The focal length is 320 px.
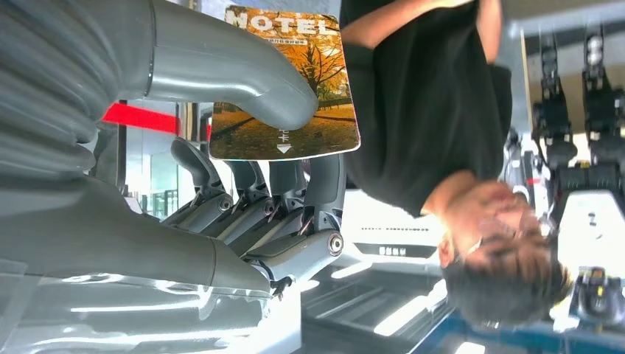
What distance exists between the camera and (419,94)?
1.840 feet

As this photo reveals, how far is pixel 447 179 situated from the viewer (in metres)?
0.564

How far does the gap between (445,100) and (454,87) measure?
0.028 meters

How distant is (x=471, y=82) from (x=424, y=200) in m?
0.226

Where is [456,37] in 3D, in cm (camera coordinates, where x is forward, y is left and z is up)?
(54.8, -25.3, 25.1)

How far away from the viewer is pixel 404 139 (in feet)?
1.865

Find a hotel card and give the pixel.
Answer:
[331, 122]

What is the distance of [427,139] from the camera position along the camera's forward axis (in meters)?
0.564

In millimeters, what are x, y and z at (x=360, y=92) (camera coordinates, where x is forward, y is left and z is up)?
(570, -89, 159)

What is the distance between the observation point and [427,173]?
0.569 m

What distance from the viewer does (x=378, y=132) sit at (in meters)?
0.574

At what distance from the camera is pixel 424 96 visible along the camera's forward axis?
1.832 feet

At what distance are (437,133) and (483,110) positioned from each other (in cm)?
9.6

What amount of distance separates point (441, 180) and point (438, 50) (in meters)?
0.228

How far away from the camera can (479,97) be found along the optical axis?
56.7cm
